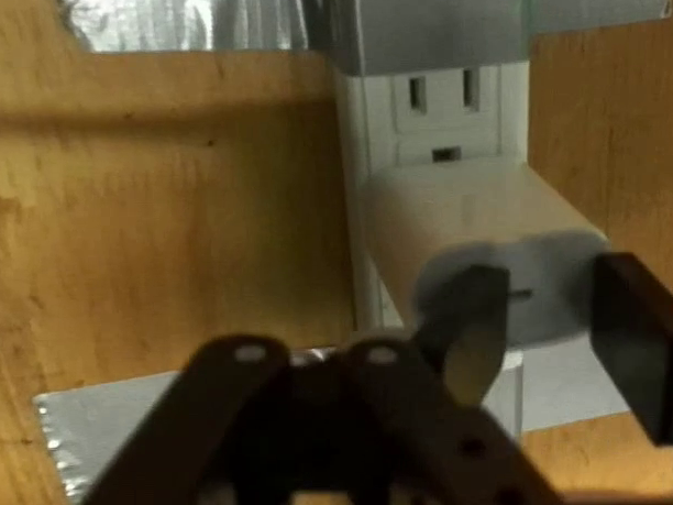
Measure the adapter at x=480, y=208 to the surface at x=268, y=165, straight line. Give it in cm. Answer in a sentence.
The straight-line distance between the adapter at x=480, y=208 and the surface at x=268, y=165 is 6.8 cm.

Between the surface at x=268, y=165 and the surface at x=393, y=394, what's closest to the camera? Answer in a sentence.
In the depth comparison of the surface at x=268, y=165 and the surface at x=393, y=394, the closer one is the surface at x=393, y=394.

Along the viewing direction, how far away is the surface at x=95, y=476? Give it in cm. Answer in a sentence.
The camera sees the surface at x=95, y=476 at a depth of 25.2 cm.

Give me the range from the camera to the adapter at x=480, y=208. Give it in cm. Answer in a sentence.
Along the camera's viewing axis, the adapter at x=480, y=208 is 17.4 cm out.

